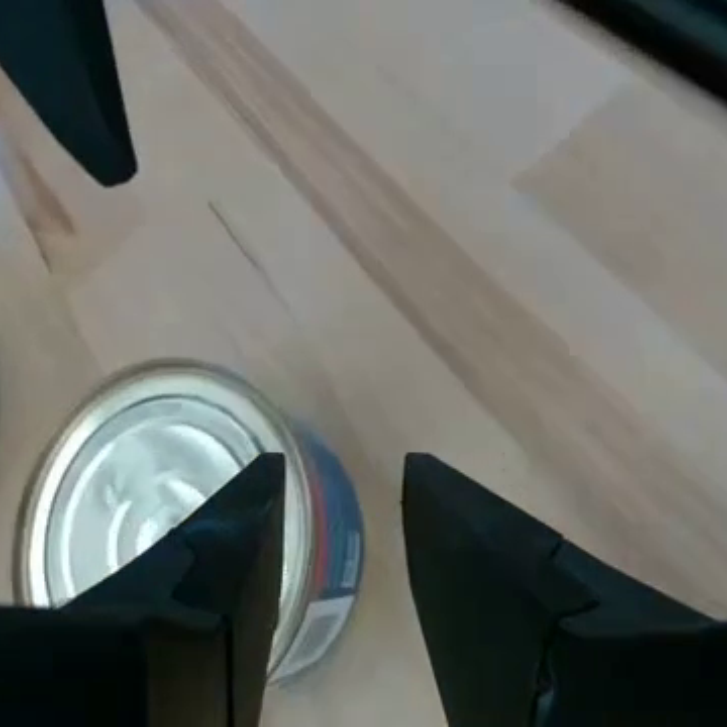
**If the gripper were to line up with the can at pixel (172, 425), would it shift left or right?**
left

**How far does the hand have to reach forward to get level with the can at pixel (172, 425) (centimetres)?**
5.1 centimetres

